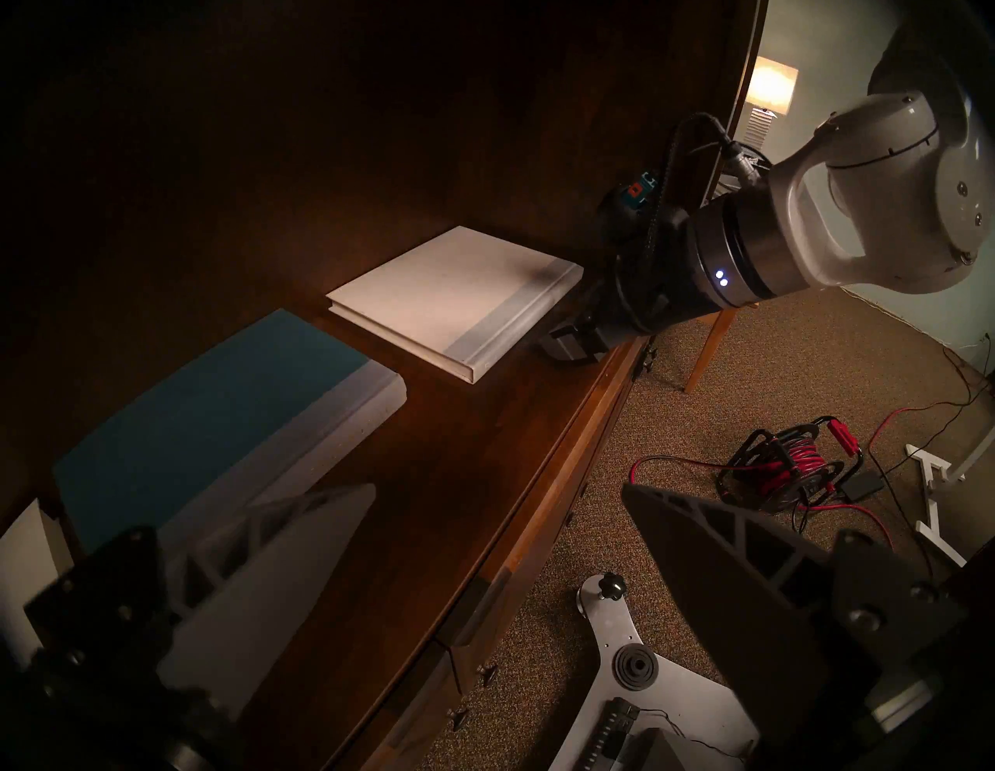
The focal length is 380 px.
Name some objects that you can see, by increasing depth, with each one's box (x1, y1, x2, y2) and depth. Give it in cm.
teal hardcover book: [53, 310, 406, 551]; 25.6 cm
white hardcover book: [327, 227, 583, 384]; 39.5 cm
table lamp: [735, 56, 798, 150]; 165.3 cm

